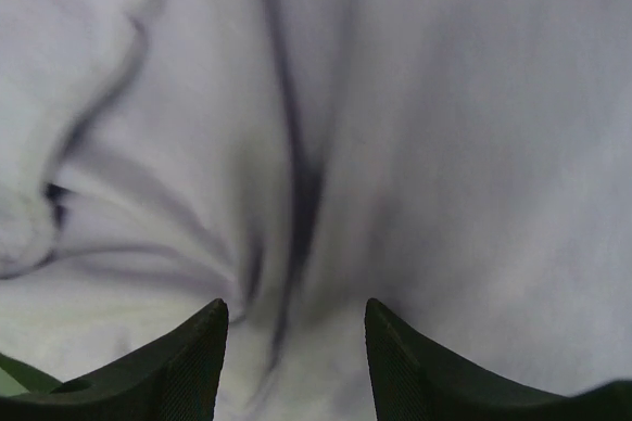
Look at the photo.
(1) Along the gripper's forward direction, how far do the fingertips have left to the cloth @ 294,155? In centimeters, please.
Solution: around 4cm
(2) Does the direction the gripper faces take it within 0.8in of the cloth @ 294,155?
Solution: no
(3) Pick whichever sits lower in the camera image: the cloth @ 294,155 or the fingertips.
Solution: the fingertips
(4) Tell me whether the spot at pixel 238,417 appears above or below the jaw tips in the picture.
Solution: below
